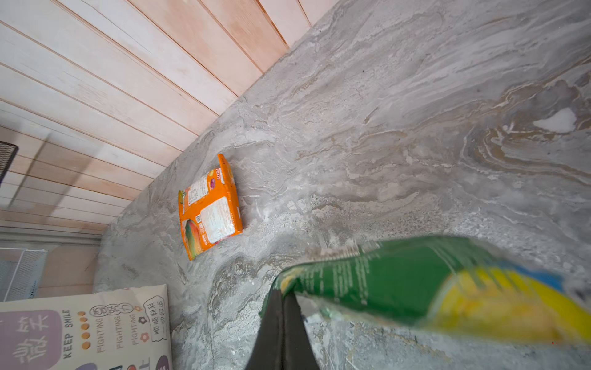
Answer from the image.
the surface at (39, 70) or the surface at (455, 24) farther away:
the surface at (39, 70)
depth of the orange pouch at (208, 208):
36cm
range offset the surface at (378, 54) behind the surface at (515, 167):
10cm
